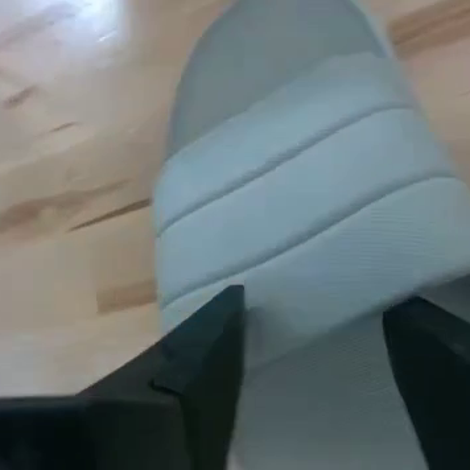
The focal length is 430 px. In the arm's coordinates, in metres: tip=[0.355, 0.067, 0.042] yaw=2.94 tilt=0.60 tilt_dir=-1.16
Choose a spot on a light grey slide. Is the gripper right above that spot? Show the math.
Light grey slide: at (317, 210)
Where the gripper would land: (324, 304)
Gap right in the image ~ -0.002 m
Gap up in the image ~ 0.025 m
Image right, in the arm's axes = (cos(yaw), sin(yaw)) = (cos(2.94), sin(2.94)) = (-0.980, 0.200)
Image up, in the arm's axes = (-sin(yaw), cos(yaw)) = (-0.200, -0.980)
Move = gap right * image right + gap up * image up = -0.002 * (-0.980, 0.200) + 0.025 * (-0.200, -0.980) = (-0.003, -0.025) m
New position = tip + move = (0.355, 0.067) + (-0.003, -0.025) = (0.352, 0.042) m
Length of the move = sqrt((-0.003)**2 + (-0.025)**2) = 0.025 m
Lined up (within 0.02 m)? 0.025 >= 0.02, so no
